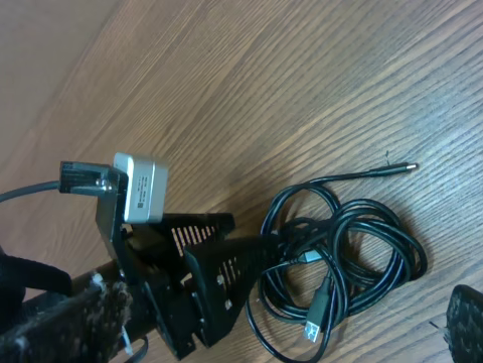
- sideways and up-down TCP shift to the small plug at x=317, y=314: 2.0cm to the right, then 13.0cm down
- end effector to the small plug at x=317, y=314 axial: 11.7cm
